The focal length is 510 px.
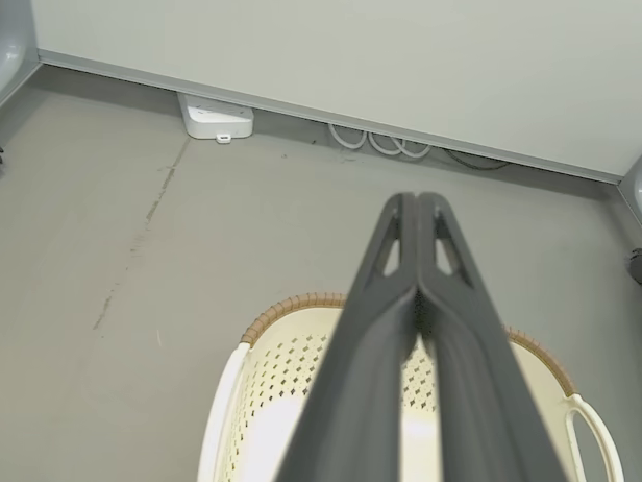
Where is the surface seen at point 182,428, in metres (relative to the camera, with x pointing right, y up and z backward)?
(-0.121, -0.167, -0.521)

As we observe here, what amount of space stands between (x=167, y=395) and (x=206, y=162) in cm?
33.1

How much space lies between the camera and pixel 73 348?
0.55 m

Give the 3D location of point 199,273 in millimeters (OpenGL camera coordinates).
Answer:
(-134, -34, -632)

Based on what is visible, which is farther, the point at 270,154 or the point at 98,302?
the point at 270,154

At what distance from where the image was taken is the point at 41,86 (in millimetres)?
787

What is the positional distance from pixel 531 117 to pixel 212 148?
0.48 meters

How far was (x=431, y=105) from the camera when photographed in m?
0.73

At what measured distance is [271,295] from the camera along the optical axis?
62.7cm

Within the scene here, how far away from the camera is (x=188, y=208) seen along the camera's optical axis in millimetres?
690

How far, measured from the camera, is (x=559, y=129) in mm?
742

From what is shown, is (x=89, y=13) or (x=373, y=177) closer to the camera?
(x=89, y=13)

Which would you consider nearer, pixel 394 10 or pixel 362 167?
pixel 394 10

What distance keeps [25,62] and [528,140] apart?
2.312 ft

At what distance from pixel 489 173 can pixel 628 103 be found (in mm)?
262

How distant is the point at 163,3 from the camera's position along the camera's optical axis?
0.64 meters

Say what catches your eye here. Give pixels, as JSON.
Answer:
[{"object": "basket", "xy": [254, 377]}]

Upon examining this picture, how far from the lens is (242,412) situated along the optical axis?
17.63 inches
